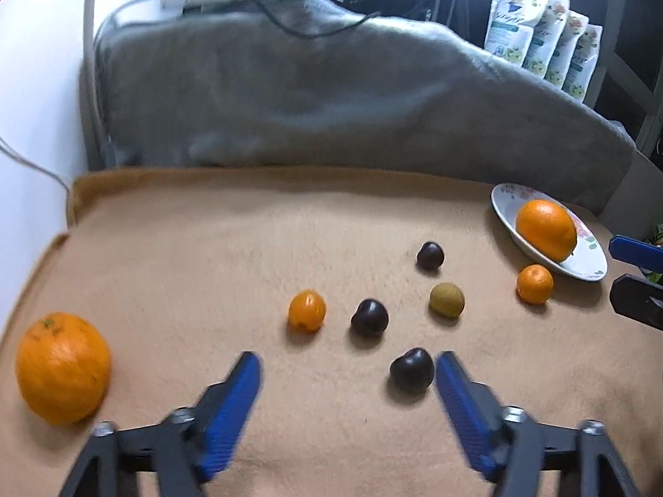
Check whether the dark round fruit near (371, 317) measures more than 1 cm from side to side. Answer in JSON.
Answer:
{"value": true}
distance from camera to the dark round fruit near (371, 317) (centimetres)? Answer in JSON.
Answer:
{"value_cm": 18.8}
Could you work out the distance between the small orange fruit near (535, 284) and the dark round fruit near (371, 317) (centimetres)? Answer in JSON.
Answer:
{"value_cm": 15.6}
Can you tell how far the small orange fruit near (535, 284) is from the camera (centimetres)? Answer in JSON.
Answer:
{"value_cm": 22.6}
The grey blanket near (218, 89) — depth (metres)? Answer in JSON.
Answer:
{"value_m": 0.232}
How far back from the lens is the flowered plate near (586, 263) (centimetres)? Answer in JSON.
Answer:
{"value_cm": 28.5}
